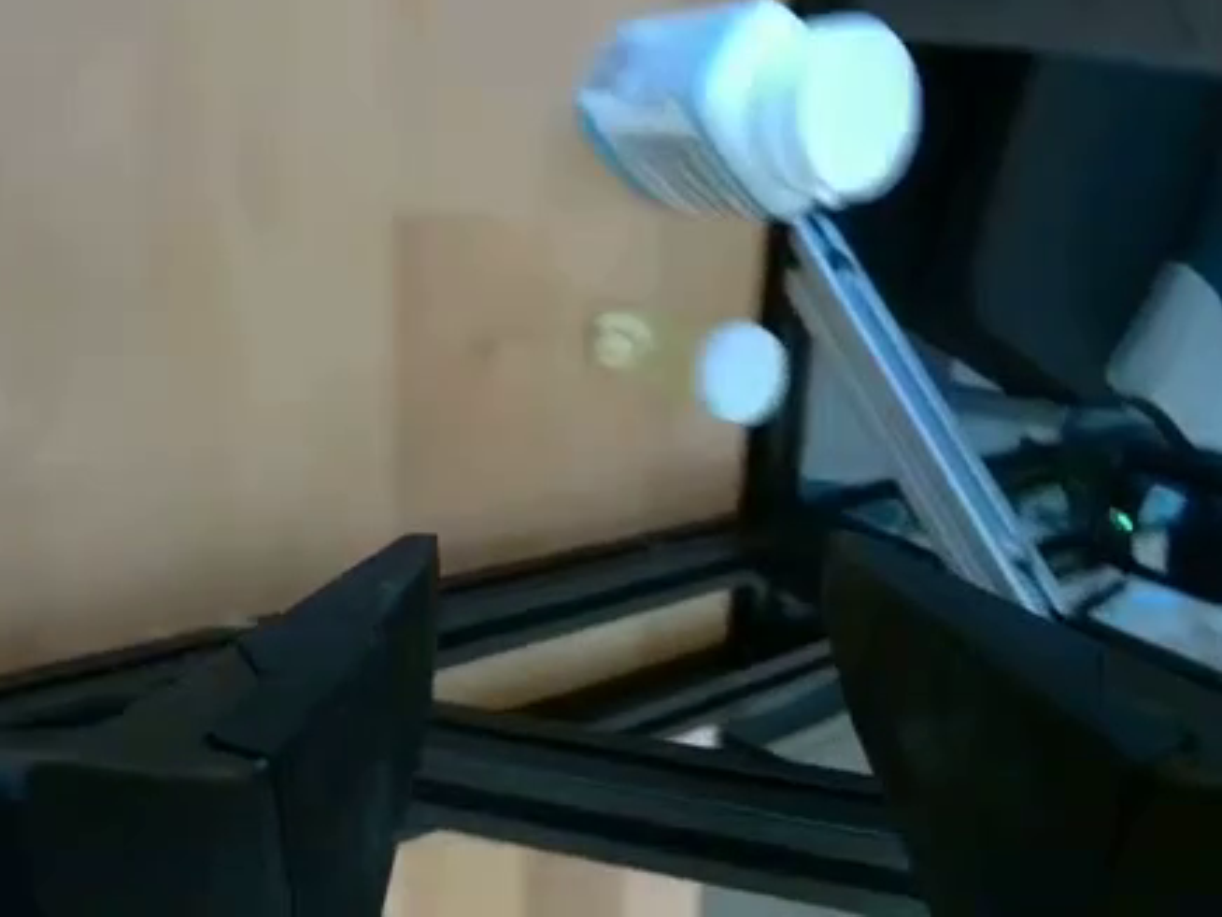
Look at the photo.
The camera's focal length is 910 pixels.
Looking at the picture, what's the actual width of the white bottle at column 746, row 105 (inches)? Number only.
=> 2.0
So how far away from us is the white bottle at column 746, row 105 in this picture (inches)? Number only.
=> 8.4
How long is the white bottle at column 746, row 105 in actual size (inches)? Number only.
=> 3.6
